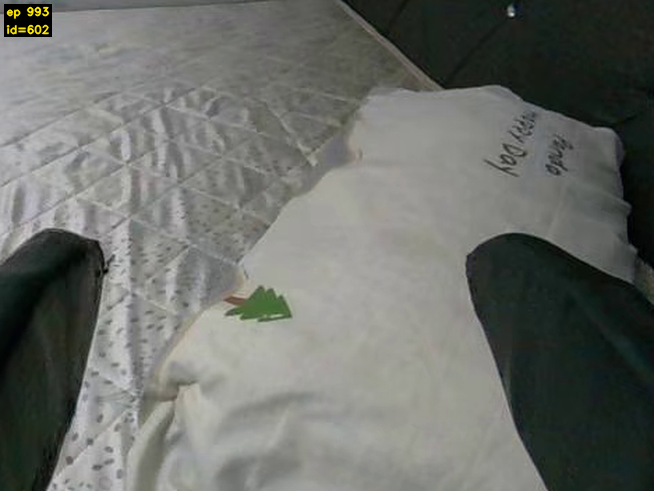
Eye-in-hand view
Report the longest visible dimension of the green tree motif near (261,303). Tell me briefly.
About 5 cm.
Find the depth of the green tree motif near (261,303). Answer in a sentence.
The green tree motif near (261,303) sits about 42 cm away.
